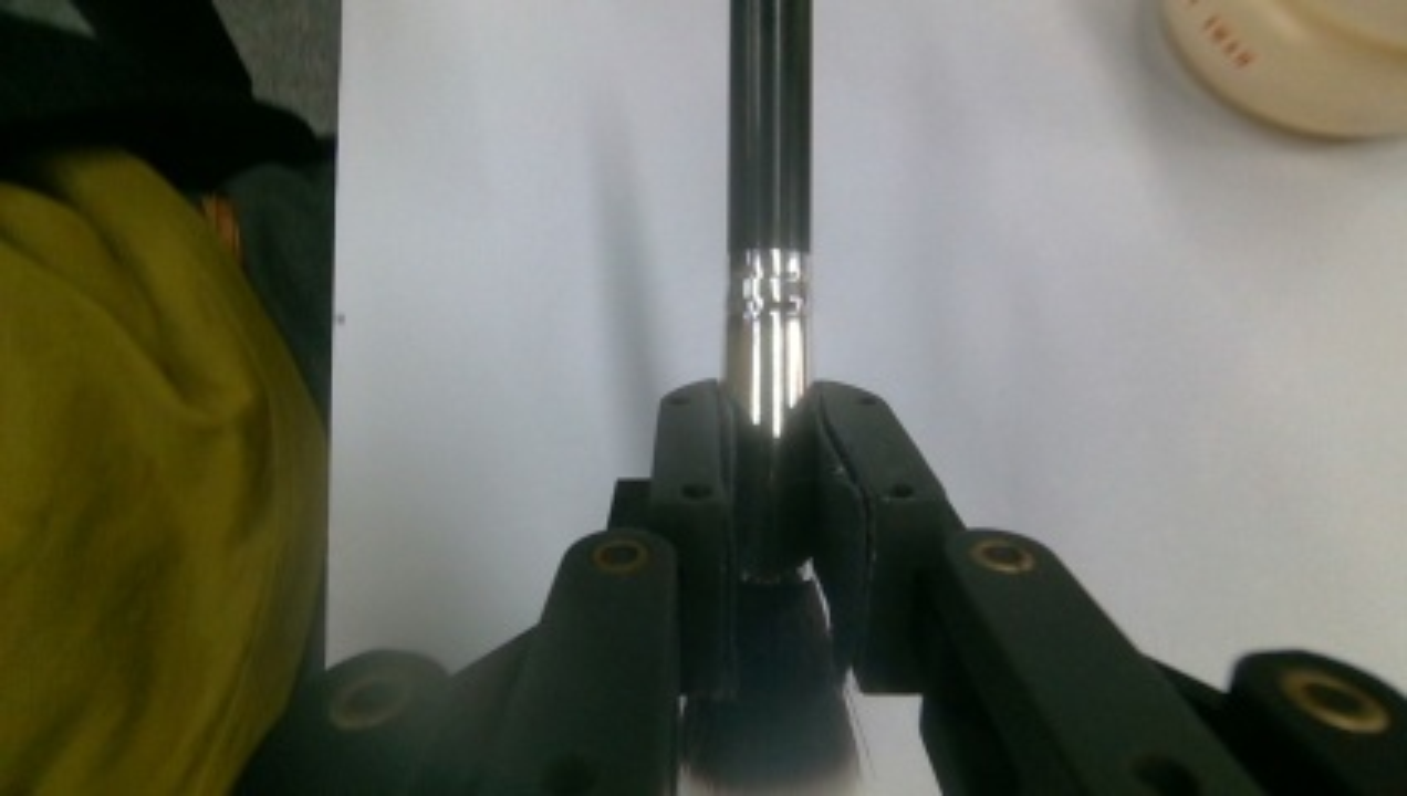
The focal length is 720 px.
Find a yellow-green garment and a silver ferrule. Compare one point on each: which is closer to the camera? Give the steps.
Yellow-green garment: pixel (164, 439), depth ≈ 24.9 cm
Silver ferrule: pixel (768, 273), depth ≈ 8.3 cm
Comparison: 8.3 < 24.9
Closer: silver ferrule
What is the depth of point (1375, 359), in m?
0.196
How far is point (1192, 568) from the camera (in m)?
0.179
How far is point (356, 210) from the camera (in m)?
0.212
